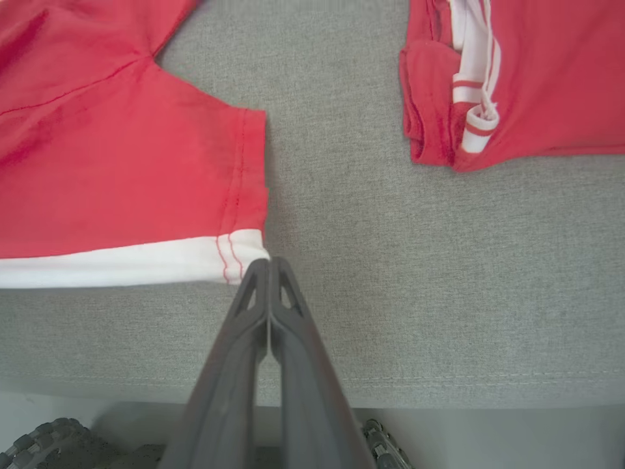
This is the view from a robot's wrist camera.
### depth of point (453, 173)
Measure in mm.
211

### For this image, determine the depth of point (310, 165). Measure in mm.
218

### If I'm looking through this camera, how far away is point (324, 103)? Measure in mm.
225

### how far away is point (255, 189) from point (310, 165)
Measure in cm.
4.1

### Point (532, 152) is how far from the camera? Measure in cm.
19.2

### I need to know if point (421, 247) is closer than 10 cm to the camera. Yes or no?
no

